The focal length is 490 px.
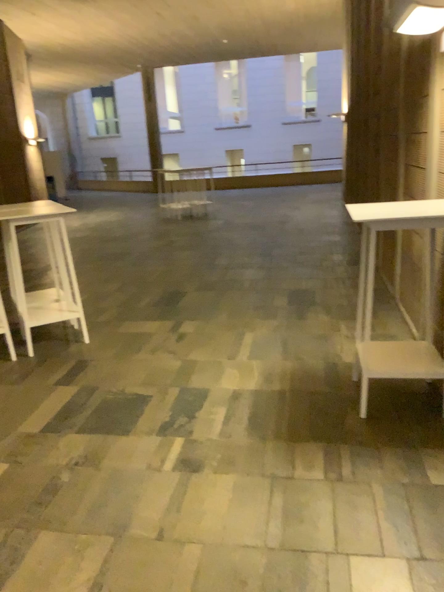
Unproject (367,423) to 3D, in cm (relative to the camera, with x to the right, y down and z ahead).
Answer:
(84, 77, 284)

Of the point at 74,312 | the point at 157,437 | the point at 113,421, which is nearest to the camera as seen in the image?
the point at 157,437

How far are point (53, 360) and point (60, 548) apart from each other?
211 centimetres

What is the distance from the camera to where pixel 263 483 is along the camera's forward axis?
239cm

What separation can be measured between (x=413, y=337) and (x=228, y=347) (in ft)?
4.69

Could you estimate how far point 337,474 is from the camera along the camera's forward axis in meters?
2.43

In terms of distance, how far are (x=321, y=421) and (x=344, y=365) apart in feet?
2.65

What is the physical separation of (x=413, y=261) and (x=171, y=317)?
2.32m

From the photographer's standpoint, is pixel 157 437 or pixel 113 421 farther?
pixel 113 421

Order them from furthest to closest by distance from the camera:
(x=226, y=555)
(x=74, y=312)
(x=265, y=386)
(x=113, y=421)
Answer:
1. (x=74, y=312)
2. (x=265, y=386)
3. (x=113, y=421)
4. (x=226, y=555)

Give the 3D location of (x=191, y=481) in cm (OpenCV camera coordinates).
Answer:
(-14, 95, 244)

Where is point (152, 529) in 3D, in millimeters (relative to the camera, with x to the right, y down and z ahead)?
(-297, 1042, 2146)

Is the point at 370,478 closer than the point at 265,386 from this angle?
Yes

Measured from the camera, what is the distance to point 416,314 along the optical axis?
3.60m

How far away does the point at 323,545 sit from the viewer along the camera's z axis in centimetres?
200

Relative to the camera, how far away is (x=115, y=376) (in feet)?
12.0

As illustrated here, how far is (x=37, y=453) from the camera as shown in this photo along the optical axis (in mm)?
2762

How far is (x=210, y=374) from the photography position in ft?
11.8

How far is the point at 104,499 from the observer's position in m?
2.35

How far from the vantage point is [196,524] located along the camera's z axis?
7.07 ft

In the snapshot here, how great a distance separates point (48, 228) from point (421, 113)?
296 centimetres

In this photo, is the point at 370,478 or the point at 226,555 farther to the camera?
the point at 370,478

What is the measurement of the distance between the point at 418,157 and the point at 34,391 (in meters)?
3.11
